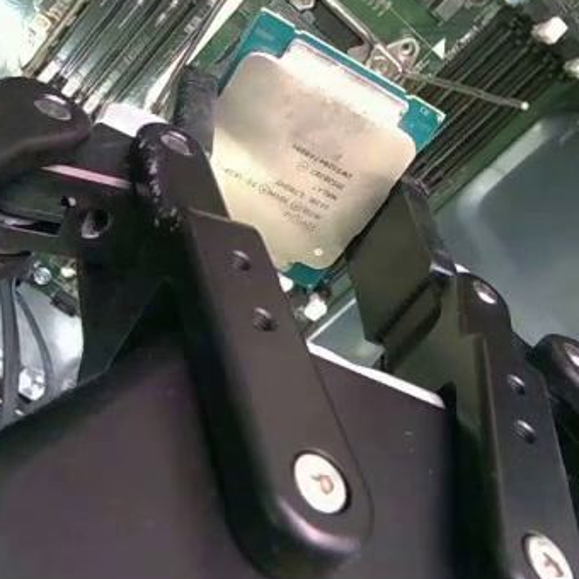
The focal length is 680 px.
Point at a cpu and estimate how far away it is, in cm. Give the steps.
Position in the image: (312, 152)
Endpoints: (218, 87), (380, 205)
Apparent size = sqrt((380 - 218)**2 + (205 - 87)**2) = 200 px
True size ~ 4.4 cm
Distance from the camera = focal length * true size / apparent size = 680 * 4.4 / 200 = 15.0 cm
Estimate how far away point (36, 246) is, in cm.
10.2
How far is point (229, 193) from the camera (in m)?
0.14
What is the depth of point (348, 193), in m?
0.14
